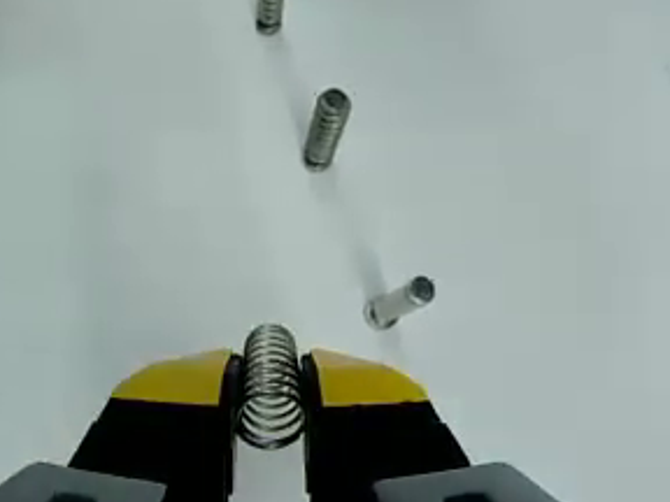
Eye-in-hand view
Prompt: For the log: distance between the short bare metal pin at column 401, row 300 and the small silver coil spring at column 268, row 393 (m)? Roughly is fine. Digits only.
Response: 0.09

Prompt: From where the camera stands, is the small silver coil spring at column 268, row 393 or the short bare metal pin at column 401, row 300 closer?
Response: small silver coil spring

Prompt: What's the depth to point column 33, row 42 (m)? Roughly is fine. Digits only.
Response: 0.25

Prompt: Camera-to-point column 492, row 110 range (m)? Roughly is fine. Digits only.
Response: 0.29

